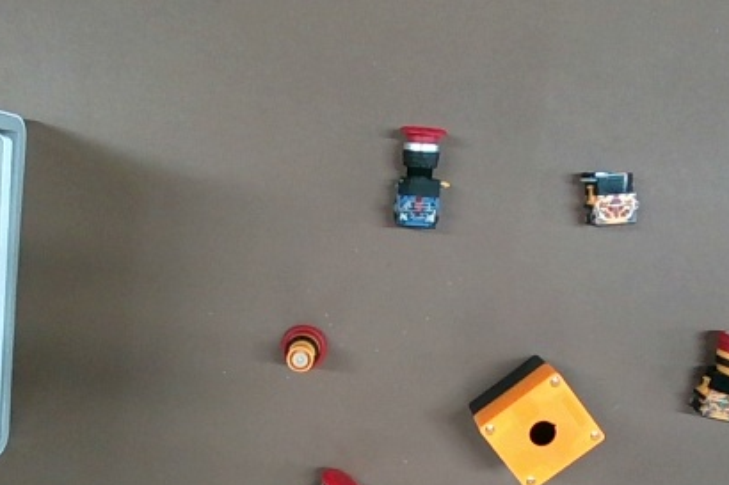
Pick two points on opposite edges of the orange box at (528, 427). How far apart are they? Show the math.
True span ≈ 7.7 cm
Edges: (496, 451), (573, 394)
Span in pixels = √((573 − 496)² + (451 − 394)²) = 96 px
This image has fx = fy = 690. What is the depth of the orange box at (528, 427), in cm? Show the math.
Depth = focal length × true span / span in pixels = 690 × 7.7 / 96 = 55.3 cm
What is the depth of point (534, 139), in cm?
56.5
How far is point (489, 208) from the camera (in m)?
0.58
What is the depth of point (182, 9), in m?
0.53
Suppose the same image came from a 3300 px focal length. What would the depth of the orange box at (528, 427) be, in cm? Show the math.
Depth = focal length × true span / span in pixels = 3300 × 7.7 / 96 = 264.7 cm
